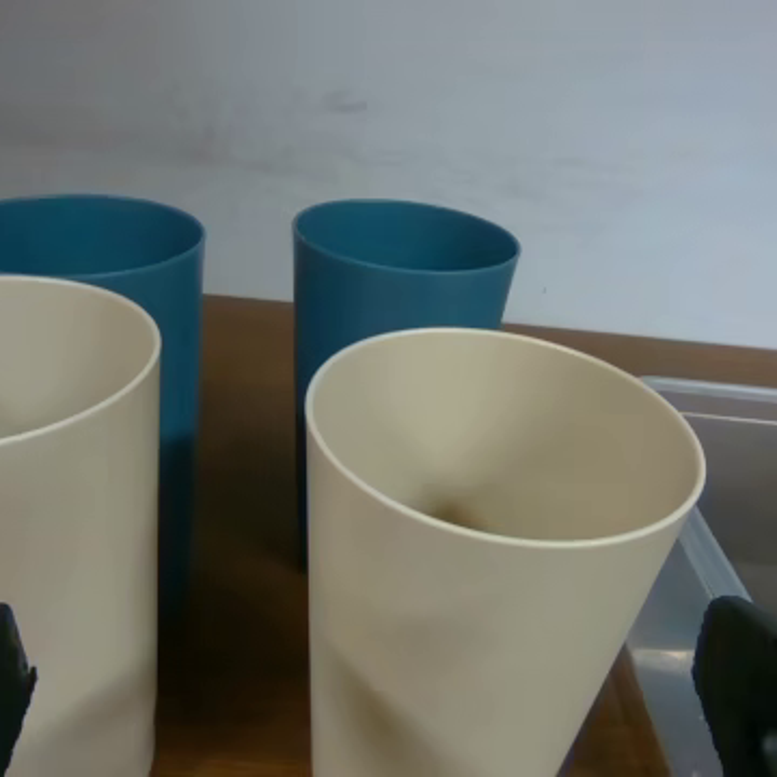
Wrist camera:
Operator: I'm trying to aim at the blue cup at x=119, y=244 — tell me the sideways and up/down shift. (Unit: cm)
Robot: 10.0 cm to the left and 0.1 cm up, then it's aligned.
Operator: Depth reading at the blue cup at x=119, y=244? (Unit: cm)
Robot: I'd estimate 28.1 cm.
